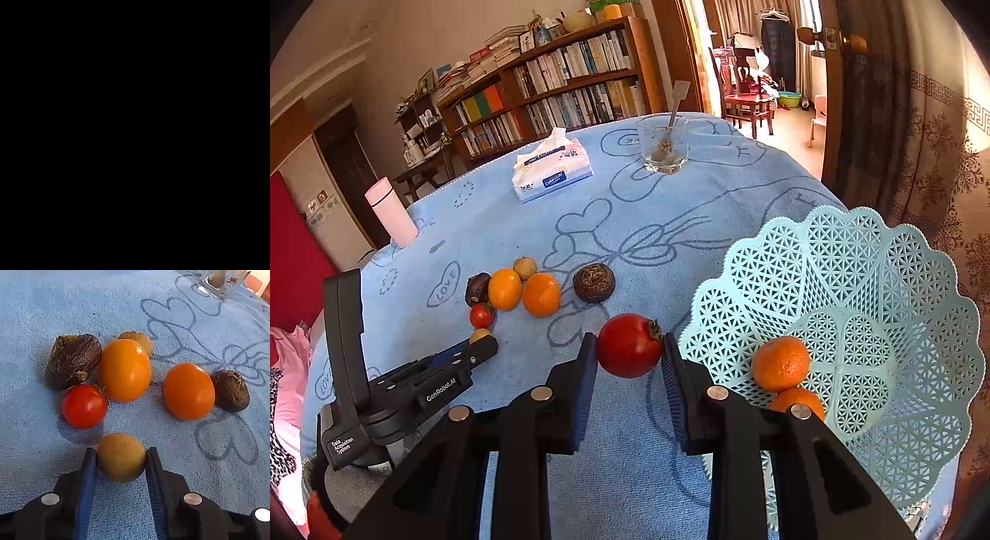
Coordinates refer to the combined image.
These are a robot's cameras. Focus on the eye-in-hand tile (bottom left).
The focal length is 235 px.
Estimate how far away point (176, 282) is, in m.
0.322
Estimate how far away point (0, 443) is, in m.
0.122
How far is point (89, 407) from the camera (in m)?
0.132
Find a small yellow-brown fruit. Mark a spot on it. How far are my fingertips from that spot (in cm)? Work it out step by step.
Where the fingertips would meet: pixel (120, 455), depth ~ 13.1 cm
Small yellow-brown fruit: pixel (122, 456), depth ~ 11.2 cm
Ahead = object depth - fingertip depth = 11.2 - 13.1 = -1.9 cm
Right of the fingertips ~ 0.1 cm
Down from the fingertips ~ -0.4 cm
Total distance = sqrt(ahead**2 + right**2 + down**2) = sqrt((-1.9)**2 + 0.1**2 + (-0.4)**2) = 1.9 cm
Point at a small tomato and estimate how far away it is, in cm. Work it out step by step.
Position in the image: (84, 406)
Edges: (64, 420), (102, 393)
Size in the image = sqrt((102 - 64)**2 + (420 - 393)**2) = 47 px
Actual size ~ 2.7 cm
Distance from the camera = focal length * actual size / size in the image = 235 * 2.7 / 47 = 13.5 cm
